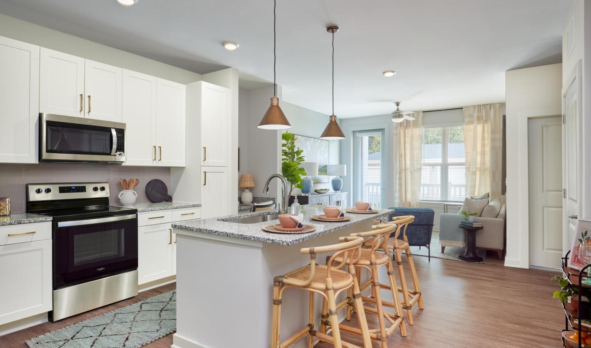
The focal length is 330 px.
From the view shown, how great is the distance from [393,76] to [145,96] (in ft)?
11.0

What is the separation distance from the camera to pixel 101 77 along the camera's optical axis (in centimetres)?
326

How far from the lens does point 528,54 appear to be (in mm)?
3936

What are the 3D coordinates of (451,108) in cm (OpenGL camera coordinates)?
(344, 144, -728)

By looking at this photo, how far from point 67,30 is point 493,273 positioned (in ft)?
18.1

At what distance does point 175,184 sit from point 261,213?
1848mm

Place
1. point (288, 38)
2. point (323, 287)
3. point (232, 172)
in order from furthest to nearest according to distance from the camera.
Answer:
point (232, 172) > point (288, 38) > point (323, 287)

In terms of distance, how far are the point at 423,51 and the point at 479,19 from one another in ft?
2.61

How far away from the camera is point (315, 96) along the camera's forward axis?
6.08 metres

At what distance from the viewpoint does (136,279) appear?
332 cm

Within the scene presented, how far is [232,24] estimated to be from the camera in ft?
10.4

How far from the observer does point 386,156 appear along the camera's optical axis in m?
8.01

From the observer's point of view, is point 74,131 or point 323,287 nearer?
point 323,287

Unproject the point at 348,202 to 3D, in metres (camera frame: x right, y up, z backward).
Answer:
(1.35, -0.72, -8.43)

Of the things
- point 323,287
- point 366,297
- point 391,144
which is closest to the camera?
point 323,287

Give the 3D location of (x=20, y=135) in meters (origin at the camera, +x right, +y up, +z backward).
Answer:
(-2.27, 0.32, -2.73)

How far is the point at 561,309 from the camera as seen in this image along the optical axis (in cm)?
307

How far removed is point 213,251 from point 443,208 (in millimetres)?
6424

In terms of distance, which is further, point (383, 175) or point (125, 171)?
point (383, 175)

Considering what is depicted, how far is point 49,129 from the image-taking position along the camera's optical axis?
2861mm

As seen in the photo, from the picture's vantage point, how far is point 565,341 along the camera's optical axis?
206 cm

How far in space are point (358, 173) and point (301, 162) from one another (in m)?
2.49

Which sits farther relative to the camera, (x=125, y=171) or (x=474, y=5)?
(x=125, y=171)
